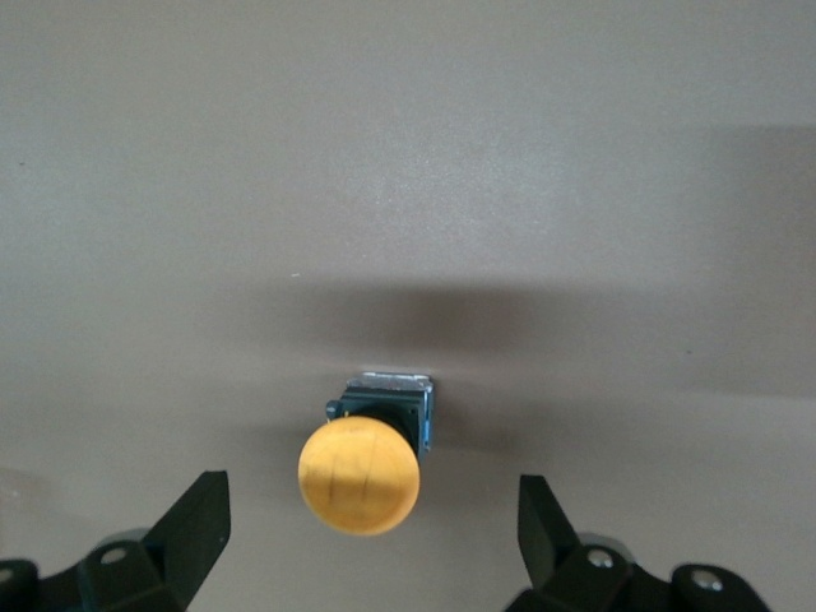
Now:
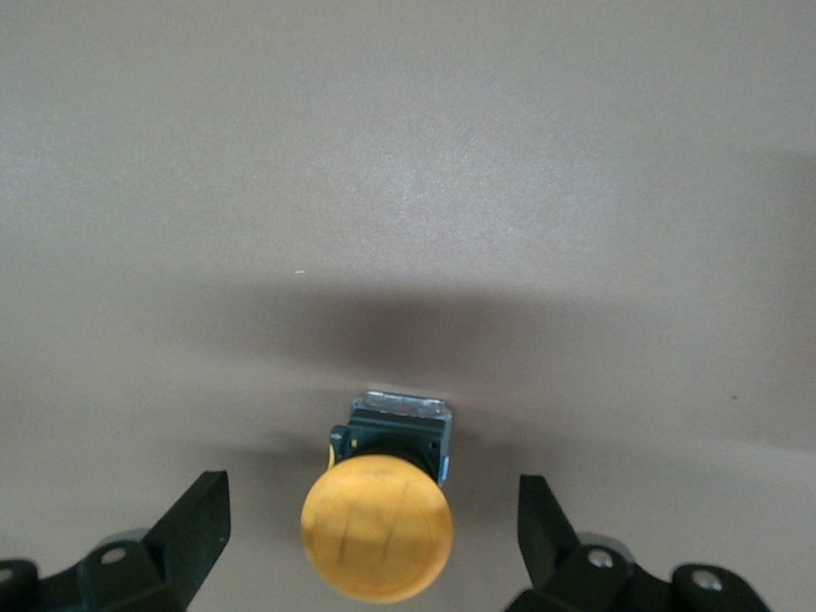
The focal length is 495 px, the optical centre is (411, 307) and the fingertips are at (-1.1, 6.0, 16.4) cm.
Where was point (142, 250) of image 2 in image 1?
[163, 269]
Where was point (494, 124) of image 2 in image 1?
[448, 130]
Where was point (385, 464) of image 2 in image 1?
[359, 422]
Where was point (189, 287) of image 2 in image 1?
[205, 296]
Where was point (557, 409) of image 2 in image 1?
[529, 376]
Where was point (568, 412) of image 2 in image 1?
[538, 377]
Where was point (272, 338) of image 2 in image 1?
[277, 334]
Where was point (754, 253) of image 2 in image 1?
[693, 220]
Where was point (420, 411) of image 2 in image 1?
[405, 385]
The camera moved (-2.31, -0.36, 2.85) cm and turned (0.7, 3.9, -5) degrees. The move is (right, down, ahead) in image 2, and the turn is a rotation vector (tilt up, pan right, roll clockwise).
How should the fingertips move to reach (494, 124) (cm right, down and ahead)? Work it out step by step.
Match in image 1: (448, 130)
Lens distortion: small
Without the rotation = (448, 130) rotated by (-0.7, -3.9, 5) degrees = (429, 140)
Disparity in x = 429 - 494 = -65 px
Pixels from centre = 429 - 411 = 18 px
Depth = (focal length × move right - pixels from centre × move ahead) / disparity = (495 × (-2.31) - 18 × 2.85) / (-65) = (-1143.45 - 51.3) / (-65) = -1194.75 / (-65) = 18.4 cm
Right of the camera = (x - centre x) × depth / focal length = (494 - 411) × 18.4 / 495 = 3.1 cm
Down from the camera = (y - centre y) × depth / focal length = (124 - 307) × 18.4 / 495 = -6.8 cm
From the fingertips = (right, down, depth) - fingertips = (3.1, -6.8, 18.4) - (-1.1, 6.0, 16.4) = (4.2, -12.8, 2.0) cm
Would the fingertips close on that exact spot? no
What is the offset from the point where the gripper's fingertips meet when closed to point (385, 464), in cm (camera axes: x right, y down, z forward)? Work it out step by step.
Match in image 1: (359, 422)
Lens distortion: small
Without the rotation = (359, 422) rotated by (-0.7, -3.9, 5) degrees = (314, 423)
Disparity in x = 314 - 385 = -71 px
Pixels from centre = 314 - 411 = -97 px
Depth = (focal length × move right - pixels from centre × move ahead) / disparity = (495 × (-2.31) - (-97) × 2.85) / (-71) = (-1143.45 - (-276.45)) / (-71) = -867 / (-71) = 12.2 cm
Right of the camera = (x - centre x) × depth / focal length = (385 - 411) × 12.2 / 495 = -0.6 cm
Down from the camera = (y - centre y) × depth / focal length = (464 - 307) × 12.2 / 495 = 3.9 cm
From the fingertips = (right, down, depth) - fingertips = (-0.6, 3.9, 12.2) - (-1.1, 6.0, 16.4) = (0.5, -2.1, -4.2) cm
Would the fingertips close on that exact spot? no
